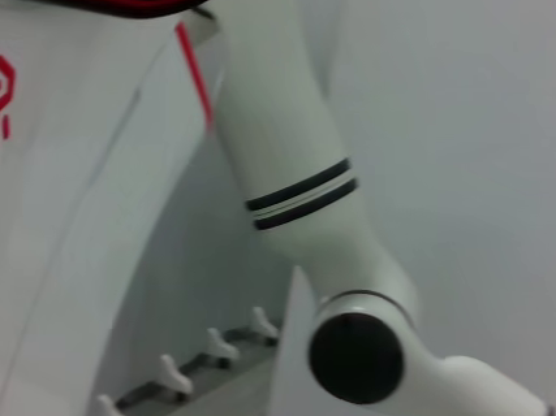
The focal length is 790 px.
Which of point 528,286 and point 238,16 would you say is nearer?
point 238,16

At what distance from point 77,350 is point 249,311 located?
3.199 metres

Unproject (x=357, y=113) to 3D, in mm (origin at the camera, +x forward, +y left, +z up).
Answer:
(842, -85, 101)

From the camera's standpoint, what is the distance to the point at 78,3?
0.842 ft

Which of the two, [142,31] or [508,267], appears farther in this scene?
[508,267]

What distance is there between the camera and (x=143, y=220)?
37.8 cm

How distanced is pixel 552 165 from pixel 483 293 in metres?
0.144

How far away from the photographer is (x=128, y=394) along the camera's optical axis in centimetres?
275.4

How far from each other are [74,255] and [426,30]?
0.559m

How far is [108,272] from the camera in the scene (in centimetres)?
36.3

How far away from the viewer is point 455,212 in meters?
0.803

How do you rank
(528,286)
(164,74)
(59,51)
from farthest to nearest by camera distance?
(528,286) > (164,74) > (59,51)

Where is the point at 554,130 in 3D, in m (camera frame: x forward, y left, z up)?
(0.752, -0.262, 0.073)

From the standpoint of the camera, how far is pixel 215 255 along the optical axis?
10.127 feet

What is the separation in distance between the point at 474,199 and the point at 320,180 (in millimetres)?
352

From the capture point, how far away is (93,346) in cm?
36.9

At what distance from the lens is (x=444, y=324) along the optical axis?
0.819 metres

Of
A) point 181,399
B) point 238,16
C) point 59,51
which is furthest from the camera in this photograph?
point 181,399

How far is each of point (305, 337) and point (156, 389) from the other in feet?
6.727

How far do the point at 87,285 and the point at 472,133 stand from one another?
53.0 centimetres

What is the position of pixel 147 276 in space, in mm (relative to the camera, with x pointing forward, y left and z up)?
(2677, 442, -233)

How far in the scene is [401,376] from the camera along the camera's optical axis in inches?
18.93
